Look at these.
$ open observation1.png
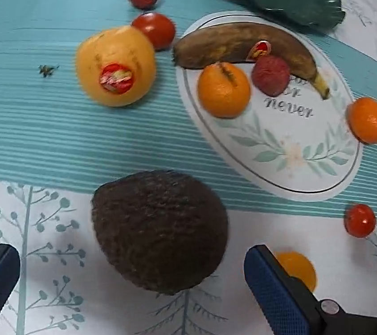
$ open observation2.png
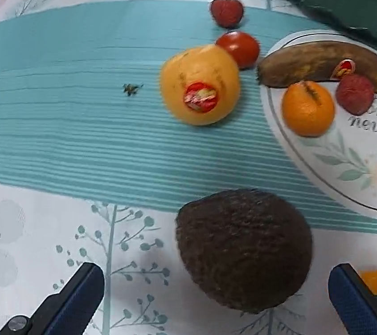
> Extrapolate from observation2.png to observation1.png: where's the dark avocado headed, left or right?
left
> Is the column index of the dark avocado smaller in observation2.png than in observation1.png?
no
